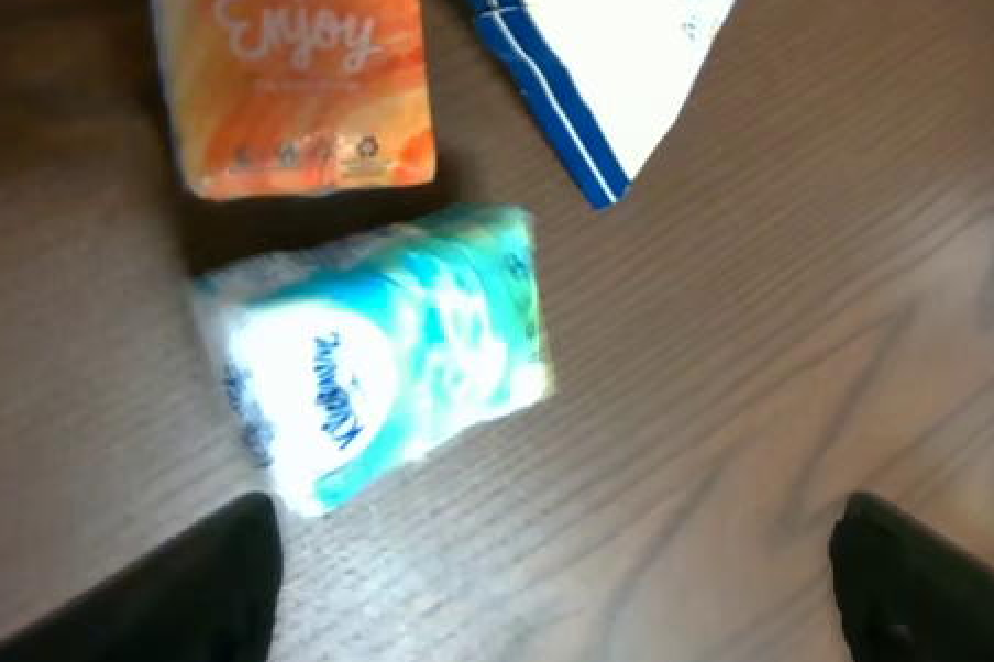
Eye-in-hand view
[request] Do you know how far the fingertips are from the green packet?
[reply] 64 mm
